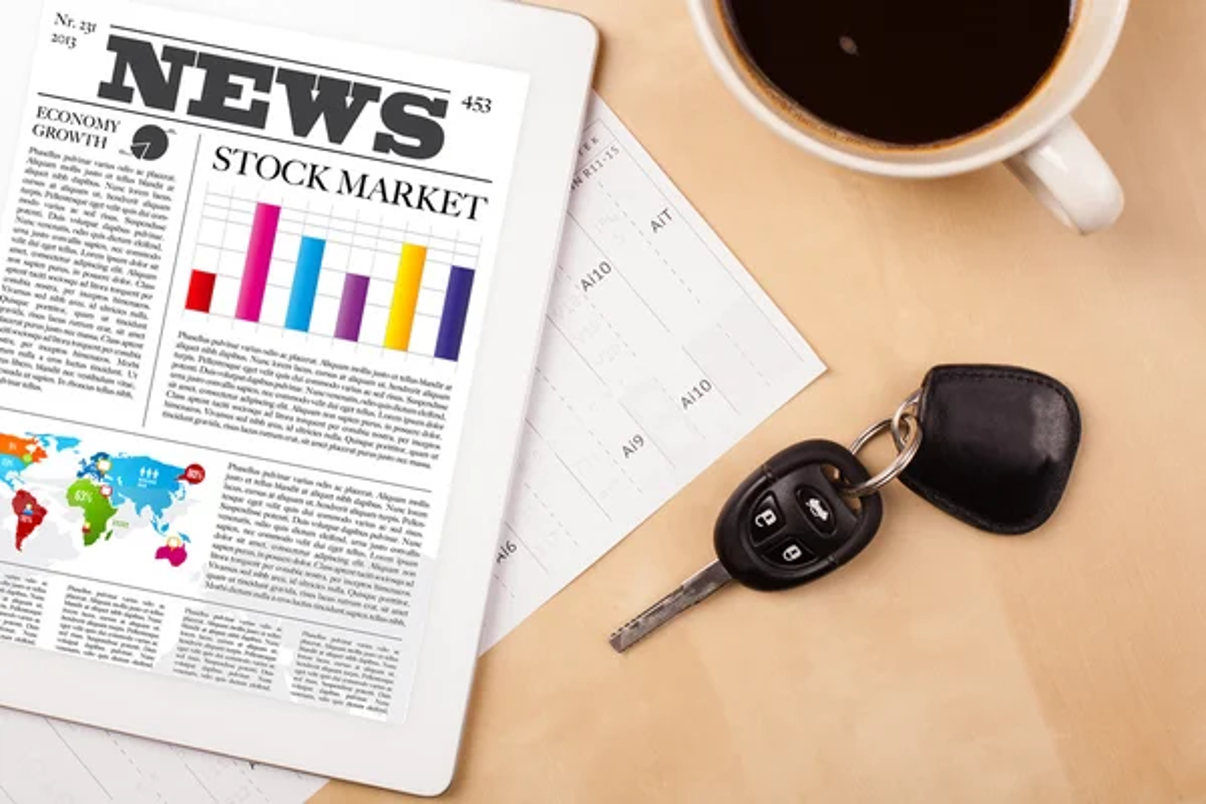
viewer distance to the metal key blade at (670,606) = 44 centimetres.
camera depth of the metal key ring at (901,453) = 43 centimetres.
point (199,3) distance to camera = 44 centimetres.
